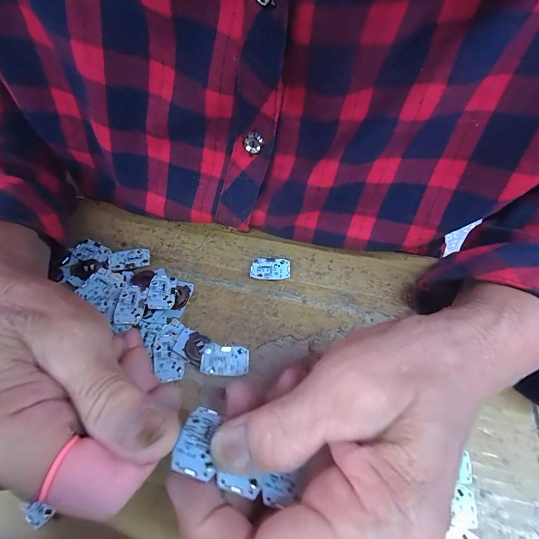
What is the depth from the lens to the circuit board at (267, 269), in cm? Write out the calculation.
Opposite edges: (250, 268), (290, 270)
True span across the view: about 3.1 cm
Apparent span = sqrt((290 - 250)^2 + (270 - 268)^2) = 40 px
Focal length: about 310 px
Distance = focal length * true span / apparent span = 310 * 3.1 / 40 = 24.0 cm
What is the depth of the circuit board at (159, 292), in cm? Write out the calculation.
Opposite edges: (161, 275), (161, 310)
True span across the view: about 2.5 cm
Apparent span = 310 - 275 = 35 px
Distance = focal length * true span / apparent span = 310 * 2.5 / 35 = 22.1 cm
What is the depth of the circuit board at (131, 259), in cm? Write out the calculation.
Opposite edges: (106, 263), (150, 256)
True span across the view: about 3.5 cm
Apparent span = sqrt((150 - 106)^2 + (263 - 256)^2) = 45 px
Distance = focal length * true span / apparent span = 310 * 3.5 / 45 = 24.1 cm
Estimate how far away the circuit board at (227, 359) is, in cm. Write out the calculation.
Opposite edges: (200, 360), (249, 360)
True span across the view: about 3.1 cm
Apparent span = 249 - 200 = 49 px
Distance = focal length * true span / apparent span = 310 * 3.1 / 49 = 19.6 cm
